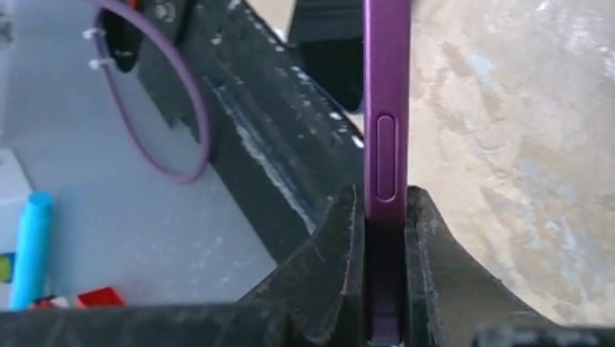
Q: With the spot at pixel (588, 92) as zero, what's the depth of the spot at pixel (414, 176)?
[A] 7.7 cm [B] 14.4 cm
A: A
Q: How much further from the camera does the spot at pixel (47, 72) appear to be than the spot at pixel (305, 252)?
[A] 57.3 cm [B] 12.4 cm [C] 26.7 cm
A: A
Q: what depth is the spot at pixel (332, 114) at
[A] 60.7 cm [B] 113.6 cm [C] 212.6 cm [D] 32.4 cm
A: D
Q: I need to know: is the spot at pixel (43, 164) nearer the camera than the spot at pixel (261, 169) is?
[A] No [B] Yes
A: A
